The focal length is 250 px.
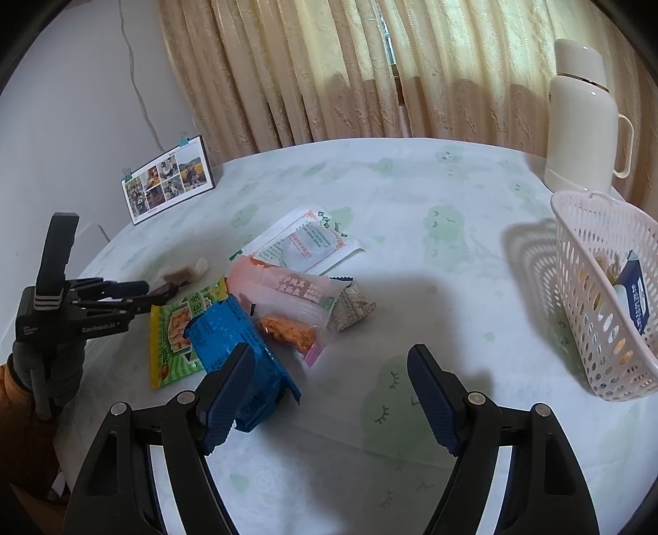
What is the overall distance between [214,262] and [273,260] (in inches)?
3.80

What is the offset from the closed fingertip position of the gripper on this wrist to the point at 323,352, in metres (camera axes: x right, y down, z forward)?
(-0.005, 0.011, 0.032)

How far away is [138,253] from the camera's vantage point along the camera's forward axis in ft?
1.240

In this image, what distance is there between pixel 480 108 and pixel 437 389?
3.053 ft

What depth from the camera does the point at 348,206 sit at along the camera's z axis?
29.9 cm

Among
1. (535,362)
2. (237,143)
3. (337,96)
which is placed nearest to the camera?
(535,362)

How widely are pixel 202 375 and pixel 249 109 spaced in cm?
109.8

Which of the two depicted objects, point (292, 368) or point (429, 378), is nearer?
point (429, 378)

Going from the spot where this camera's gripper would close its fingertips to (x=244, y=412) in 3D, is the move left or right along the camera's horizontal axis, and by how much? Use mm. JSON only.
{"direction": "left", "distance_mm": 48}

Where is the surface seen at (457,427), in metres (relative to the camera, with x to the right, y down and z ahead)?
(0.039, 0.045, 0.061)

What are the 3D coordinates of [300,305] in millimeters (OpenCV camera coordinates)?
(-20, 19, 177)

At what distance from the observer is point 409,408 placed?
0.393ft

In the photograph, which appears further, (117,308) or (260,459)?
(117,308)

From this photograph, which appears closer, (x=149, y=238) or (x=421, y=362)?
(x=421, y=362)

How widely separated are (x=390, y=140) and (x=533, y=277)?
0.357 metres

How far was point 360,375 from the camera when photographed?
0.143 metres

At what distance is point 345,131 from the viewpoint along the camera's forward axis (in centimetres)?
87.4

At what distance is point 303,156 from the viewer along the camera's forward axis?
0.480 m

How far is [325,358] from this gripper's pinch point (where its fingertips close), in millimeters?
31

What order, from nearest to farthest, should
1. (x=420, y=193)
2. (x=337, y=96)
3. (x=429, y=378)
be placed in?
(x=429, y=378), (x=420, y=193), (x=337, y=96)

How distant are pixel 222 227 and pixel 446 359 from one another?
33.3 centimetres

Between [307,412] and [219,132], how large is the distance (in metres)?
1.356

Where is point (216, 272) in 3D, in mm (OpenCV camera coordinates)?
(-125, -7, 260)

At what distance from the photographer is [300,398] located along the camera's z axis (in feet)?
0.455

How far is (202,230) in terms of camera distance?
1.185 ft

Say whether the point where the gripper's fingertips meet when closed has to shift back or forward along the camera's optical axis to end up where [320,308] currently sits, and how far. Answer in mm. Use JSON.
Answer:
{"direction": "forward", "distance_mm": 42}

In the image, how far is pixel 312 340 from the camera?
0.159 metres
